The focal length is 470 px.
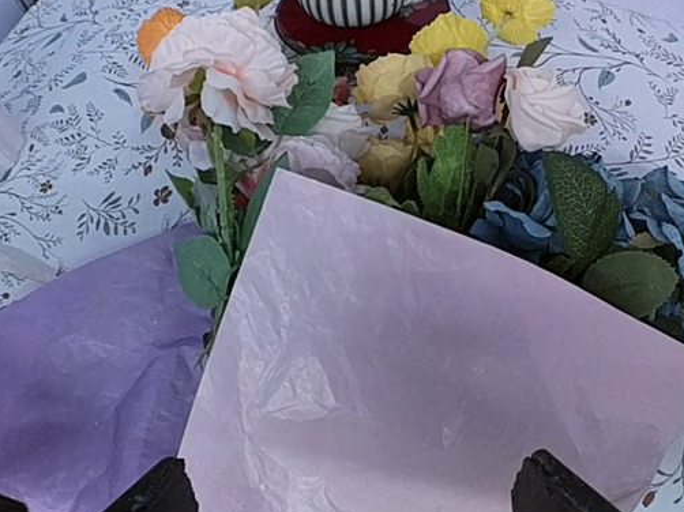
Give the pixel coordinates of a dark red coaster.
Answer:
(417, 19)

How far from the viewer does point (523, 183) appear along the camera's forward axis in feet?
0.690

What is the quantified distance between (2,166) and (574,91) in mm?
463

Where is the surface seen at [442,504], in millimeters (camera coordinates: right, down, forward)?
(39, 98, 163)

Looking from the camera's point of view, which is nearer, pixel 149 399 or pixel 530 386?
pixel 530 386

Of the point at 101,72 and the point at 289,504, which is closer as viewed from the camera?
the point at 289,504

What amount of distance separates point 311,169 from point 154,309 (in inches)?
6.12

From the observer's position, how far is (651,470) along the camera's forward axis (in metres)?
0.153

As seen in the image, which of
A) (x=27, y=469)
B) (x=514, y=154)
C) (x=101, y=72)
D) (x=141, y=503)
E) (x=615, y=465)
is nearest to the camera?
(x=141, y=503)

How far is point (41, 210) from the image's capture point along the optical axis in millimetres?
340

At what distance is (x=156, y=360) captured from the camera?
0.918 feet

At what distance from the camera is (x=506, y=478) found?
0.158 meters

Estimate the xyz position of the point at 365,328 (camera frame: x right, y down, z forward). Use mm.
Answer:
(9, 26, 167)

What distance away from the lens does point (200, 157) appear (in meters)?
0.238

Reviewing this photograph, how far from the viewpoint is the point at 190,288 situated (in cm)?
20.7

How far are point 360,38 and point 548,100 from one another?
22.7cm

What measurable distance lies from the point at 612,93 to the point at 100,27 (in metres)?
0.540

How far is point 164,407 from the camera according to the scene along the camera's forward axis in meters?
0.266
